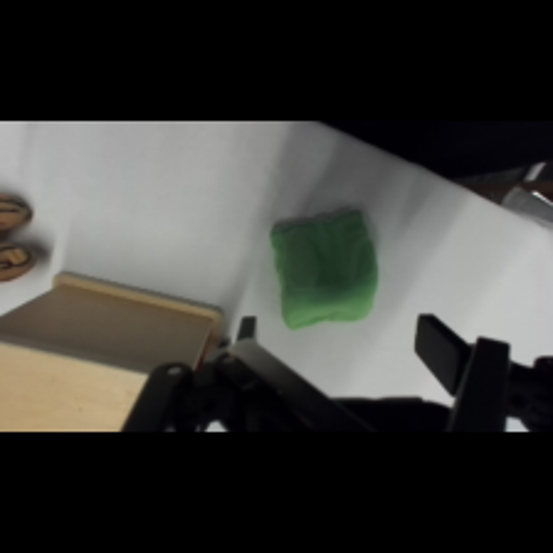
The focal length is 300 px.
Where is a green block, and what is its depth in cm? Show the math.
Position in the image: (327, 270)
Opposite edges: (280, 277), (377, 262)
Apparent size = √((377 − 280)² + (277 − 262)²) = 98 px
True size ≈ 7.6 cm
Depth = focal length × true size ÷ apparent size = 300 × 7.6 ÷ 98 = 23.3 cm
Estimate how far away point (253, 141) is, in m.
0.237
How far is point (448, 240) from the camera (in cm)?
26.4
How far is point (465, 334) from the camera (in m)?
0.292
